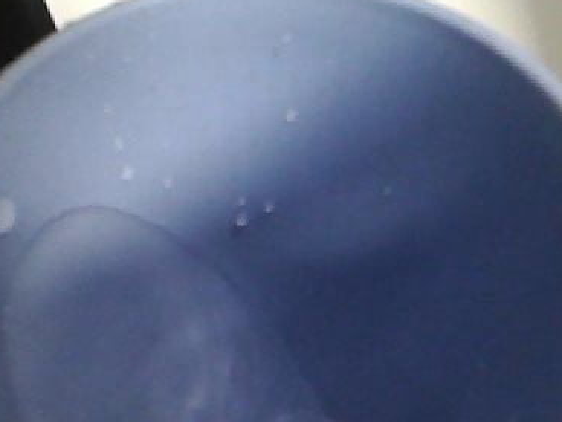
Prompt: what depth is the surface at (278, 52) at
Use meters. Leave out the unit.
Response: 0.127

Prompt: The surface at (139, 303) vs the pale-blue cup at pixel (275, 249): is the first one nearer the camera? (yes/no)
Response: Yes

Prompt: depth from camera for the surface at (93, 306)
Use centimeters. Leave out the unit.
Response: 10.7

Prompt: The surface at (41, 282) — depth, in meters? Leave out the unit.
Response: 0.100

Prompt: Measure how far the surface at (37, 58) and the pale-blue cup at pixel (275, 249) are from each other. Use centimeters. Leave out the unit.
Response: 5.2

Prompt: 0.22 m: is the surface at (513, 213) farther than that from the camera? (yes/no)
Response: No

